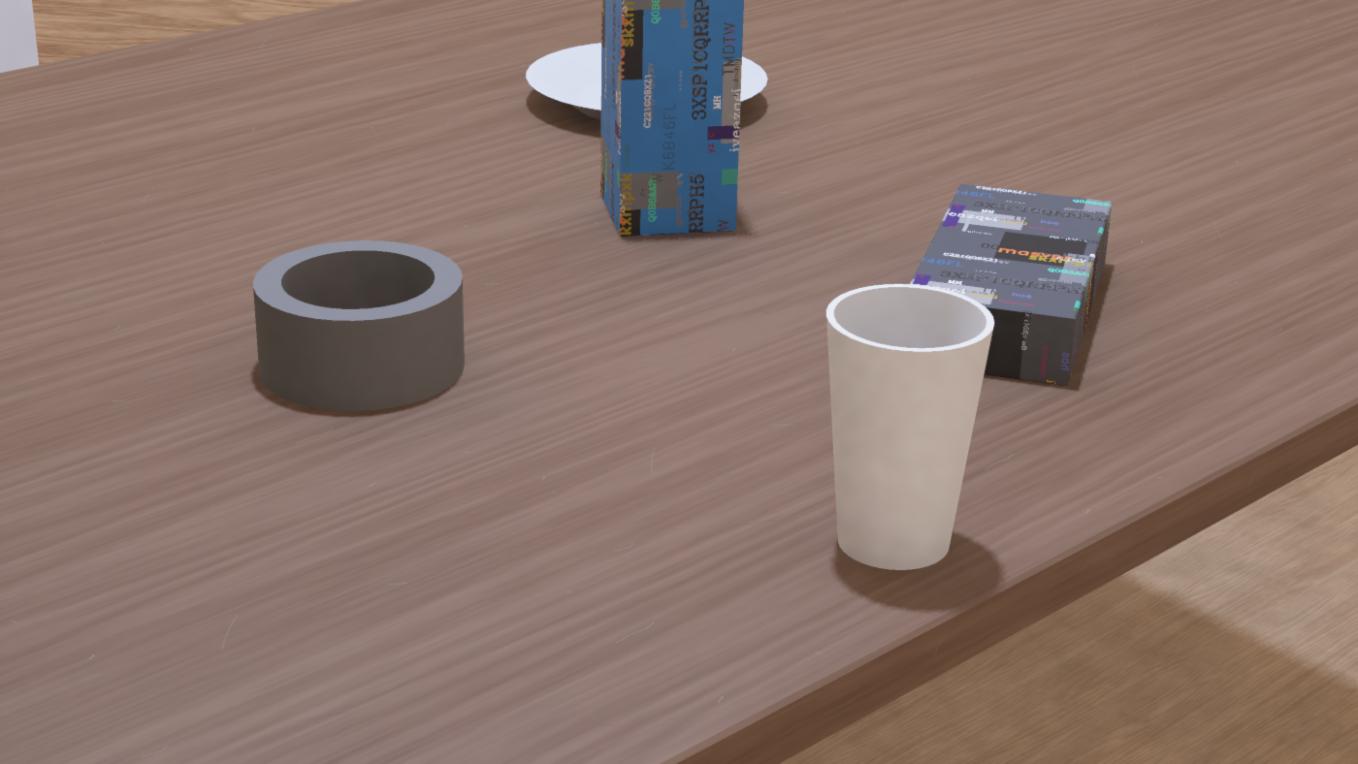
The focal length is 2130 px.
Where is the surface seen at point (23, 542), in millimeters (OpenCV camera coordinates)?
(-281, 69, 914)

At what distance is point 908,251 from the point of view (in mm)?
1239

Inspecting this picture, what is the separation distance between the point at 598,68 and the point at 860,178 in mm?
260

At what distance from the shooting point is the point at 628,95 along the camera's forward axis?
1.214m

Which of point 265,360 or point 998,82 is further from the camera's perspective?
point 998,82

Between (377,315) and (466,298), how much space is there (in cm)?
14.6

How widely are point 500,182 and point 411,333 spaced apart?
0.317 meters

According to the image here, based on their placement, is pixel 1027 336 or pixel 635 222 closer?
pixel 1027 336

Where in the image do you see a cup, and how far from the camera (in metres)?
(902, 417), 0.869 metres

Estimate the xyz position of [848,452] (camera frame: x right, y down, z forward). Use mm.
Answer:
(71, 30, 893)

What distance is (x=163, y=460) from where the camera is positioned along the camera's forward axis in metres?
0.985

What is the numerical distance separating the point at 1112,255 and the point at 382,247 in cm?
42.9

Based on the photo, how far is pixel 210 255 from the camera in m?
1.211

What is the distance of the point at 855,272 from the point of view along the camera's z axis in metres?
1.208

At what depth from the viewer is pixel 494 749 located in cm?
78.4

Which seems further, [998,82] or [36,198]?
[998,82]

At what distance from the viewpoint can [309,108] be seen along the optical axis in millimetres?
1454

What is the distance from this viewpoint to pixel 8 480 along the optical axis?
37.96 inches
